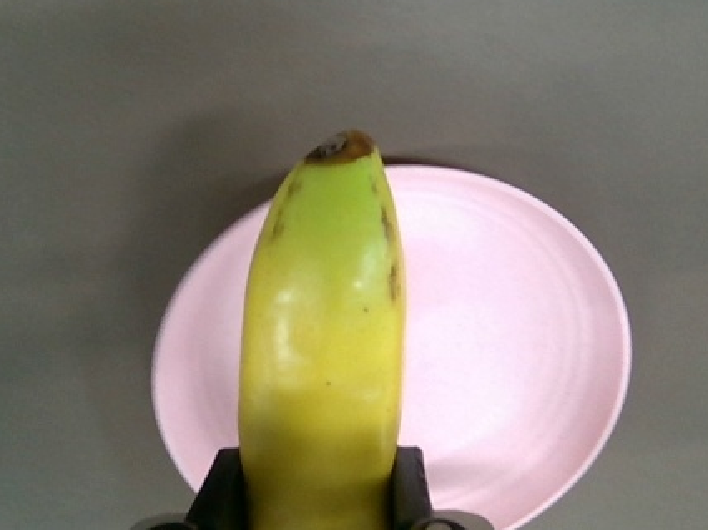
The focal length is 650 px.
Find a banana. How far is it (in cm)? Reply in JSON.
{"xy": [326, 284], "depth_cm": 12.6}
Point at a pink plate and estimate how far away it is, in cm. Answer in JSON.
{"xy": [517, 334], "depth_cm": 28.2}
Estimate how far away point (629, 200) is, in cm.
26.8
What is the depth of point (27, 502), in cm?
30.5
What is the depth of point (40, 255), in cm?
25.6
